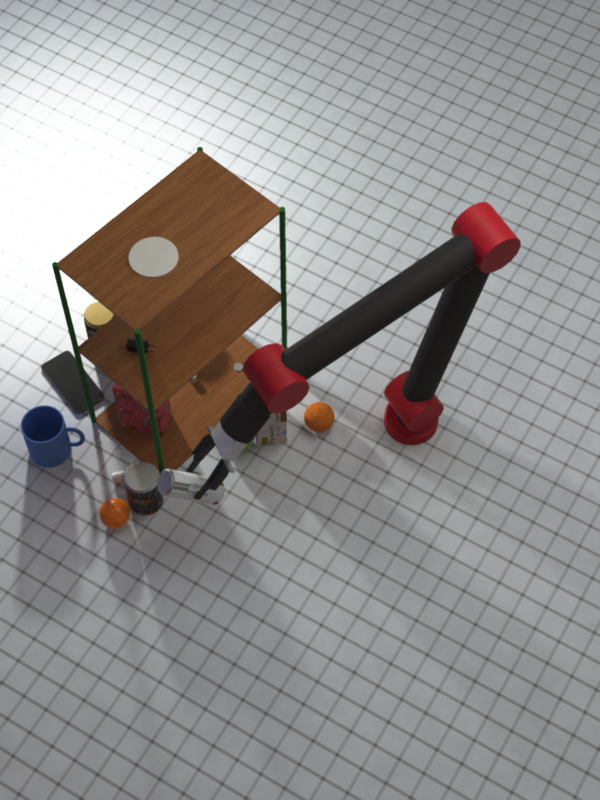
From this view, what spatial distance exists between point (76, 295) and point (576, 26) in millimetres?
1512

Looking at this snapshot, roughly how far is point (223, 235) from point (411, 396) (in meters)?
0.57

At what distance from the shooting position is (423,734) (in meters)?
2.71

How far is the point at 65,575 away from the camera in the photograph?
9.451ft

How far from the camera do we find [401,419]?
2.97 metres

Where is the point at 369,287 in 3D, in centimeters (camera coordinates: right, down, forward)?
(16.0, -26.0, 325.4)

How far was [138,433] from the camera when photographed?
304.6 cm

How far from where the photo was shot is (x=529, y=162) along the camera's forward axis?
3.45 meters

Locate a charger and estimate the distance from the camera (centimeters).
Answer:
(133, 345), 279.6 centimeters

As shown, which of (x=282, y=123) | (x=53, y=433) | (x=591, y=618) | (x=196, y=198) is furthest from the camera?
(x=282, y=123)

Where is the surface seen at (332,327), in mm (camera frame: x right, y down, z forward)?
(60, -133, 2596)

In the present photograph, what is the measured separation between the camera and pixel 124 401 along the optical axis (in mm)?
2950

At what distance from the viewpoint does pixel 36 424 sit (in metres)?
3.01

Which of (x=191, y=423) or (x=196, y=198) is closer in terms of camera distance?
(x=196, y=198)

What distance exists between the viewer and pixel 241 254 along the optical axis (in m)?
3.30

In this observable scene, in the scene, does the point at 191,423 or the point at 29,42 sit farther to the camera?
the point at 29,42

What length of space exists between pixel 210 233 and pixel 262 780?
103.6 cm

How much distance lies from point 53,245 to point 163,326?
59.8cm

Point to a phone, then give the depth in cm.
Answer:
(70, 382), 311.1 cm
